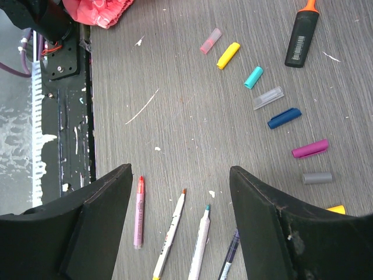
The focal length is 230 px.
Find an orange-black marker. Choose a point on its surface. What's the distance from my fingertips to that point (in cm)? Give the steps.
Where the fingertips would meet: at (180, 170), depth ≈ 14.9 cm
Orange-black marker: at (302, 35), depth ≈ 30.0 cm
Forward = object depth − fingertip depth = 30.0 − 14.9 = 15.1 cm
Right of the fingertips ≈ 15.9 cm
Down from the fingertips ≈ -16.0 cm
Distance = √(forward² + right² + down²) = √(15.1² + 15.9² + (-16.0)²) = 27.1 cm
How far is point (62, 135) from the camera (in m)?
0.413
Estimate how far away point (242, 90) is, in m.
0.328
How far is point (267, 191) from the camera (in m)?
0.097
